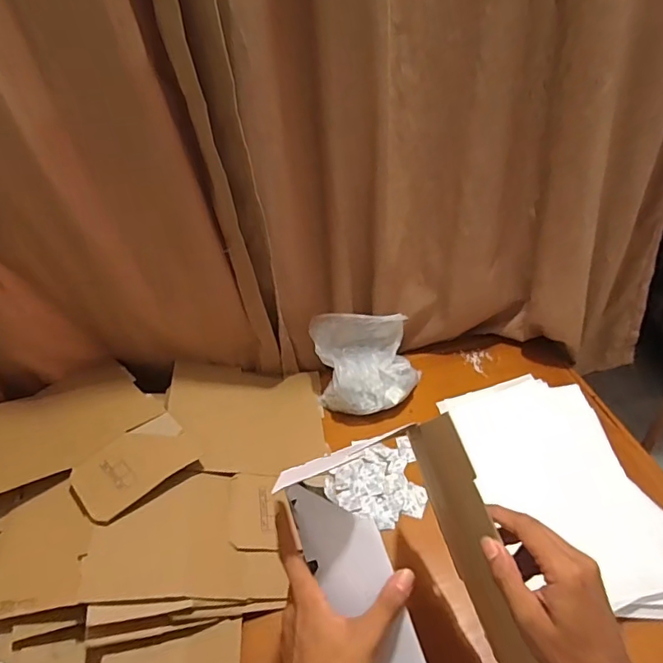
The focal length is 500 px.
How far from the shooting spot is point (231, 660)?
0.698 meters

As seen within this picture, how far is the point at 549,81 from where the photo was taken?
77.3cm

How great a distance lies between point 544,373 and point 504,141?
0.500 meters

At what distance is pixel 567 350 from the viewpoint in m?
1.047

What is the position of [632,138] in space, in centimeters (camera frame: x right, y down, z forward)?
(50.9, -32.5, 83.6)

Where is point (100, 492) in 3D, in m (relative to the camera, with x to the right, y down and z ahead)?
(-0.369, 0.257, 0.792)

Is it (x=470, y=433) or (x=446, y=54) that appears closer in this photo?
(x=446, y=54)

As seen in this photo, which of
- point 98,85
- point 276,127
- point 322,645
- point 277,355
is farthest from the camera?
point 277,355

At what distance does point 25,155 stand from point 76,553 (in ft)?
1.883

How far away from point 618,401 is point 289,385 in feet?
5.348

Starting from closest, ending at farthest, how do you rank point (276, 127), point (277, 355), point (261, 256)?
point (276, 127) < point (261, 256) < point (277, 355)

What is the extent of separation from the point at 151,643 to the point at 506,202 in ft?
2.937

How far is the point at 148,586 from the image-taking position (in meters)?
0.702

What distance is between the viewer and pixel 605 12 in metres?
0.651

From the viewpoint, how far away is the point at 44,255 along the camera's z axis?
824 millimetres

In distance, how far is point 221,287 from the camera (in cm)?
90.9

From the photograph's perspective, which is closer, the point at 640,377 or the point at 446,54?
the point at 446,54

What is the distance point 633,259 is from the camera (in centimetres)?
100.5

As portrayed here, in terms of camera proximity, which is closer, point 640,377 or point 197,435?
point 197,435

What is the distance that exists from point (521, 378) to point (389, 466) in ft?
1.126

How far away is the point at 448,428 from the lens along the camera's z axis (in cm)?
41.2

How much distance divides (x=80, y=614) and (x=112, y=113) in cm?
69.6

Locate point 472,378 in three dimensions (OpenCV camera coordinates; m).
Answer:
(0.302, 0.101, 1.063)
